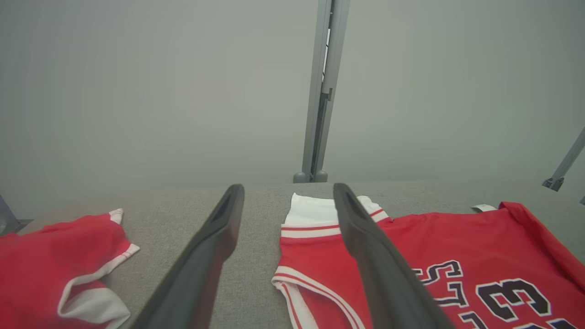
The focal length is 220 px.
If I'm looking through this camera, how far away is point [400, 157] (centimetres)? Answer in a sentence.
From the lens, point [400, 157] is about 75.6 cm away.
Depth estimate for point [76, 187], please. Give it in centimetres. Answer in a sentence.
Relative to the camera, point [76, 187] sits at a depth of 66.0 cm.
As seen in the photo, which lies farther from the camera: point [340, 64] or point [433, 138]? Answer in a sentence.
Between point [433, 138] and point [340, 64], the one that lies farther from the camera is point [433, 138].
How far does point [246, 18] lie from the point of view of this shot (centimetres)? Answer in a sentence.
Measured from the camera, point [246, 18] is 50.8 cm away.
Work out how far point [454, 125] is from the camera's viewpoint. Give it in centimetres. Answer in a sentence.
Relative to the camera, point [454, 125] sits at a depth of 71.4 cm.
